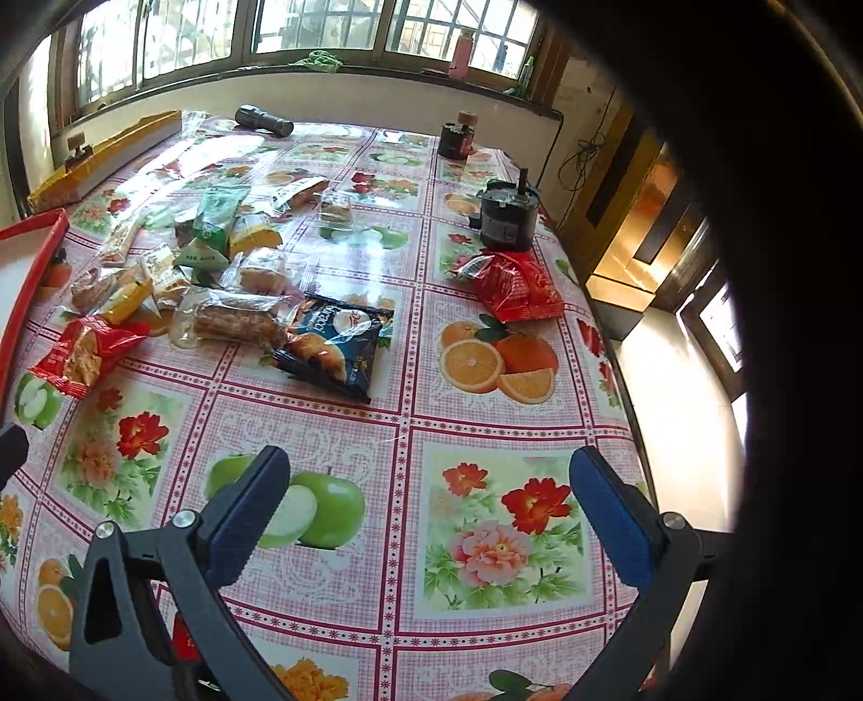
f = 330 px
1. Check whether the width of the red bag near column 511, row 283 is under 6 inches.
yep
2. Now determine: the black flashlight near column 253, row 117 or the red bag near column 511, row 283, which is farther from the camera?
the black flashlight
